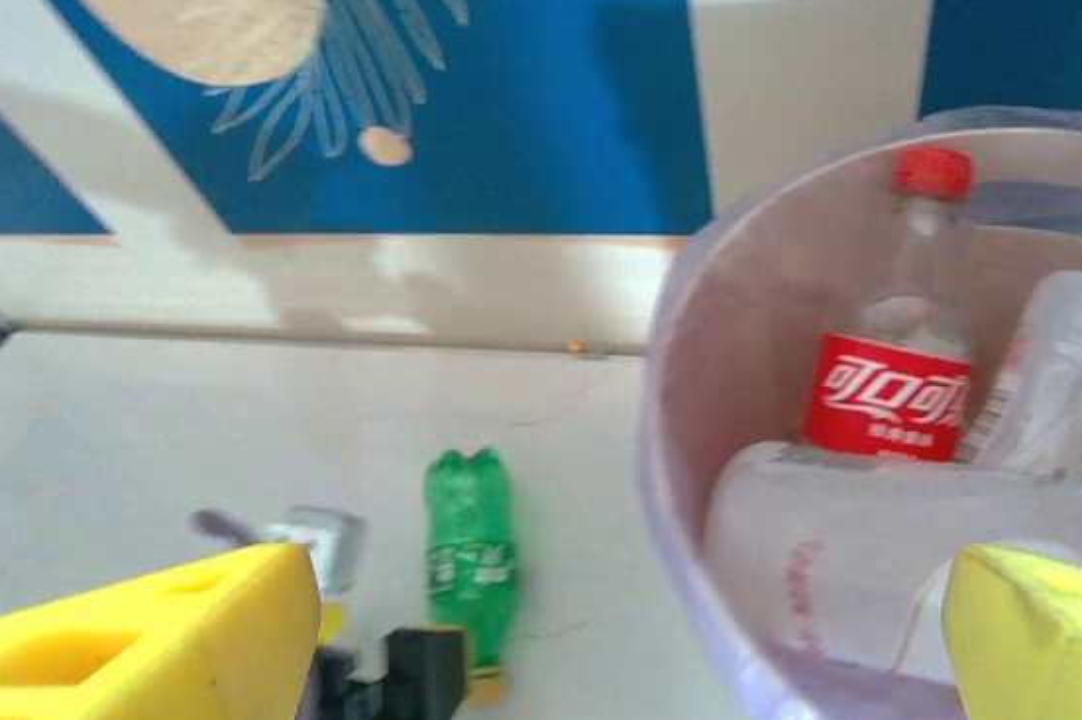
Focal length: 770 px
Would it be a mistake to say the cap located at (935, 171) is farther from the camera than the green bottle located at (474, 587)?
[a] yes
[b] no
[a]
If you number the objects in this photo along a horizontal line so that the cap located at (935, 171) gets a larger number than the green bottle located at (474, 587), do you start counting from the left or right?
[a] right
[b] left
[b]
One person says the cap located at (935, 171) is left of the green bottle located at (474, 587) in the camera view; another says right. Which word did the correct person use: left or right?
[a] right
[b] left
[a]
A robot reported the cap located at (935, 171) as the less distant object compared with the green bottle located at (474, 587). Was that report accurate?
[a] yes
[b] no
[a]
In a top-to-bottom list of what's in the photo, would the green bottle located at (474, 587) be placed ahead of the cap located at (935, 171)?
[a] no
[b] yes
[a]
